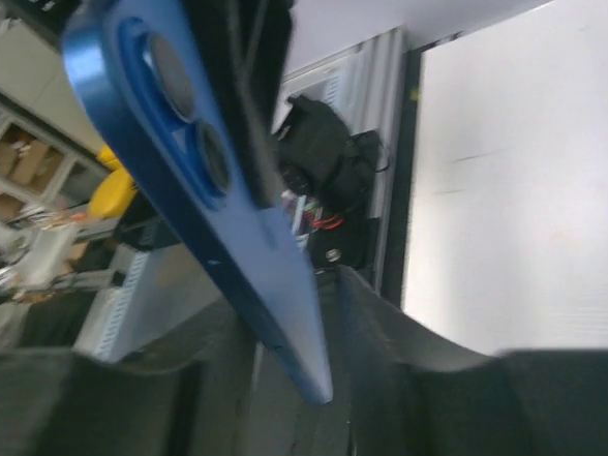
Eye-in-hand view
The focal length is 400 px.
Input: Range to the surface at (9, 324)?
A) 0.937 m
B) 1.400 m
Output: A
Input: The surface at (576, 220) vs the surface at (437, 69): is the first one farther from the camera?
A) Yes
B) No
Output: B
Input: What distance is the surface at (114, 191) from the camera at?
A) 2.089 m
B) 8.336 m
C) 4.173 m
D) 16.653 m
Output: A
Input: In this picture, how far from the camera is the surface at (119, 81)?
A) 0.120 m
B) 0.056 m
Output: B
